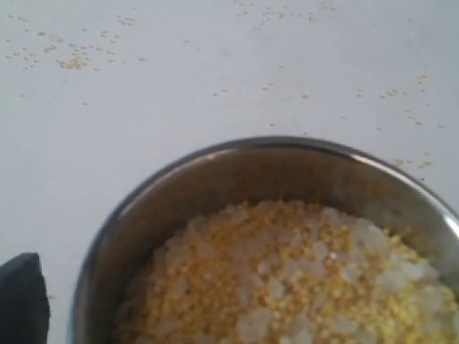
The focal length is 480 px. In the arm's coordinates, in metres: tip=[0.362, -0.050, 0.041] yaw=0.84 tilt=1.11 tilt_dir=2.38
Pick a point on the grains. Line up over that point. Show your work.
Grains: at (302, 317)
Where the gripper would land: (229, 287)
Error right in the picture ≈ 0.009 m
Error up in the picture ≈ -0.022 m
Picture right, in the arm's axes = (cos(yaw), sin(yaw)) = (cos(0.84), sin(0.84)) = (0.667, 0.745)
Picture up, in the arm's axes = (-sin(yaw), cos(yaw)) = (-0.745, 0.667)
Move = error right × picture right + error up × picture up = 0.009 × (0.667, 0.745) + (-0.022) × (-0.745, 0.667) = (0.022, -0.008) m
New position = tip + move = (0.362, -0.050) + (0.022, -0.008) = (0.384, -0.058) m
Distance to move = √(0.022² + (-0.008)²) = 0.023 m
Lined up before moving (within 0.02 m)? 0.023 ≥ 0.02, so no
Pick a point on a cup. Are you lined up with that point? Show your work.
Cup: at (206, 166)
Where the gripper would land: (229, 287)
Error right in the picture ≈ -0.008 m
Error up in the picture ≈ 0.004 m
Picture right, in the arm's axes = (cos(yaw), sin(yaw)) = (cos(0.84), sin(0.84)) = (0.667, 0.745)
Picture up, in the arm's axes = (-sin(yaw), cos(yaw)) = (-0.745, 0.667)
Move = error right × picture right + error up × picture up = -0.008 × (0.667, 0.745) + 0.004 × (-0.745, 0.667) = (-0.008, -0.003) m
New position = tip + move = (0.362, -0.050) + (-0.008, -0.003) = (0.354, -0.053) m
Distance to move = √((-0.008)² + (-0.003)²) = 0.009 m
Lined up (within 0.02 m)? 0.009 < 0.02, so yes
